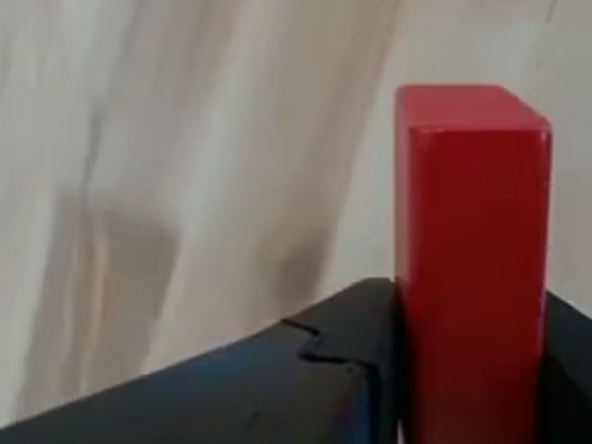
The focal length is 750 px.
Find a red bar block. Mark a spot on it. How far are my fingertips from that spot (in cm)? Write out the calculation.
Where the fingertips would meet: pixel (446, 319), depth ≈ 11.0 cm
Red bar block: pixel (470, 132), depth ≈ 7.3 cm
Forward = object depth - fingertip depth = 7.3 - 11.0 = -3.7 cm
Right of the fingertips ≈ -0.1 cm
Down from the fingertips ≈ -2.4 cm
Distance = √(forward² + right² + down²) = √((-3.7)² + (-0.1)² + (-2.4)²) = 4.4 cm
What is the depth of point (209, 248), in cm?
22.5
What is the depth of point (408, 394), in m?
0.082
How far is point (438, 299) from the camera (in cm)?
7.8
